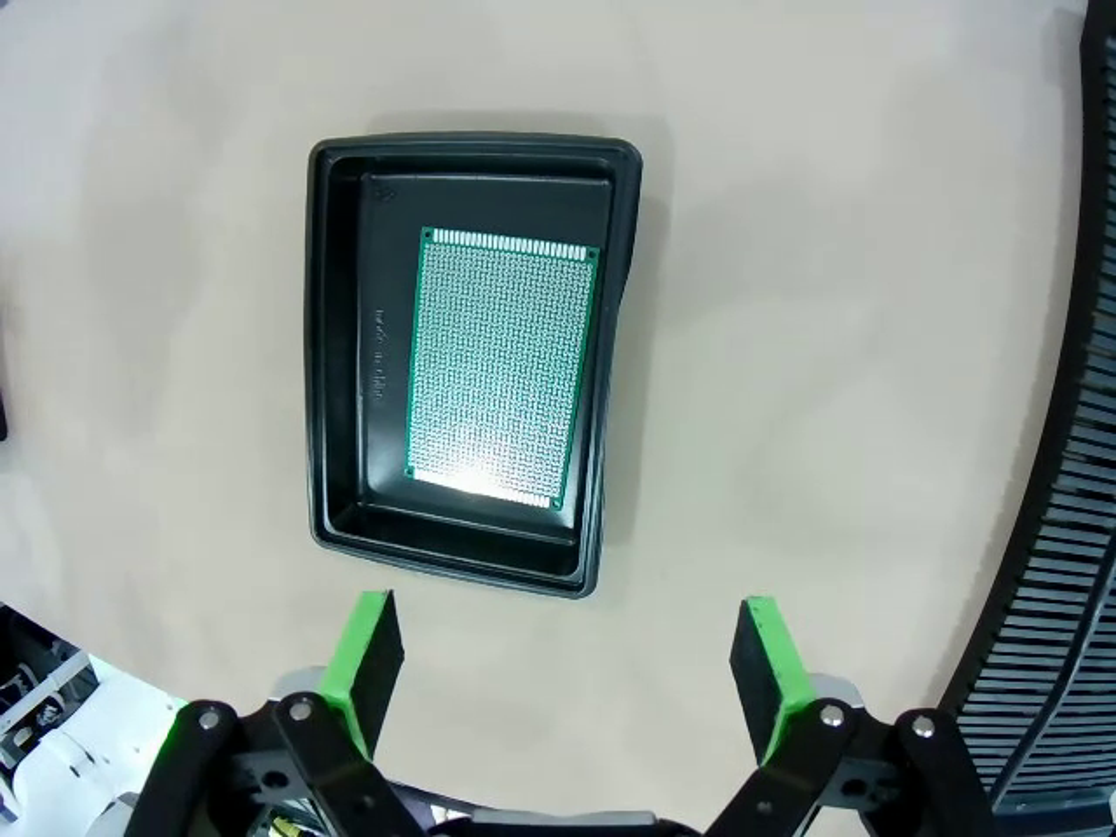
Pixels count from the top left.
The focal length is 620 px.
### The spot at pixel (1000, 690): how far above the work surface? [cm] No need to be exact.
2 cm

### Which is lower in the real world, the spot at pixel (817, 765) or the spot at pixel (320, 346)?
the spot at pixel (320, 346)

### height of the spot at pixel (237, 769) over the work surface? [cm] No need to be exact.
21 cm

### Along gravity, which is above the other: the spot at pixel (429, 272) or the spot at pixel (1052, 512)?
the spot at pixel (1052, 512)

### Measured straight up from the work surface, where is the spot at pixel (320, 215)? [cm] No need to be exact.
3 cm

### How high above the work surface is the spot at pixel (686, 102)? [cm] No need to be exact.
0 cm

